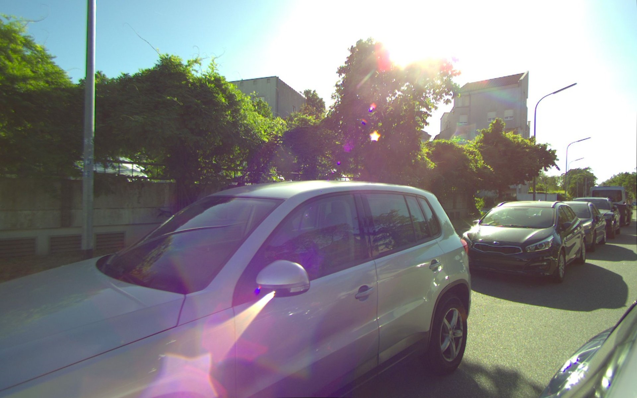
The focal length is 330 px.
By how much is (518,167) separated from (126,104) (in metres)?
21.4

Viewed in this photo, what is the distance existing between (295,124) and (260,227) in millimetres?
9046

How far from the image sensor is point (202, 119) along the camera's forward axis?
7612 millimetres

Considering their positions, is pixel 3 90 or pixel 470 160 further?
pixel 470 160

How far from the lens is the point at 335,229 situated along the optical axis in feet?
12.5

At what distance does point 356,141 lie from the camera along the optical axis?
11.9 m

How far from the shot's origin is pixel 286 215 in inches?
111

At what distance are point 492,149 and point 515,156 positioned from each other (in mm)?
1425

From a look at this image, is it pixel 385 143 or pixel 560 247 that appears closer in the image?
pixel 560 247

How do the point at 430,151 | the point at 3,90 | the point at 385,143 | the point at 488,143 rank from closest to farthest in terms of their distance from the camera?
1. the point at 3,90
2. the point at 385,143
3. the point at 430,151
4. the point at 488,143

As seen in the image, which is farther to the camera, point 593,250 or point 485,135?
point 485,135

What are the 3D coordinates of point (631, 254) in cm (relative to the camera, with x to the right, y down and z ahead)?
(848, 154, 879)

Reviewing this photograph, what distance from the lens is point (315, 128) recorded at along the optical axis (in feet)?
38.3

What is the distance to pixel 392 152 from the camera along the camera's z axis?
12.5 m

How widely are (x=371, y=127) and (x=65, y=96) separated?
9.44 m

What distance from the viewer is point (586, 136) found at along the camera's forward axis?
4085cm

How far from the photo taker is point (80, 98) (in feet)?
23.0

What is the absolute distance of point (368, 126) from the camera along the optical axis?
12.9 m

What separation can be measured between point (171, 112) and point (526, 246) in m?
7.58

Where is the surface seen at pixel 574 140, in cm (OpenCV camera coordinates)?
(3286, -660, 4160)

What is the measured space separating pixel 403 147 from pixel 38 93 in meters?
10.3

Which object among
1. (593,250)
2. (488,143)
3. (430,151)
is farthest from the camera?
(488,143)

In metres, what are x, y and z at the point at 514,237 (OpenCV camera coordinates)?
(3.68, 0.75, 6.06)
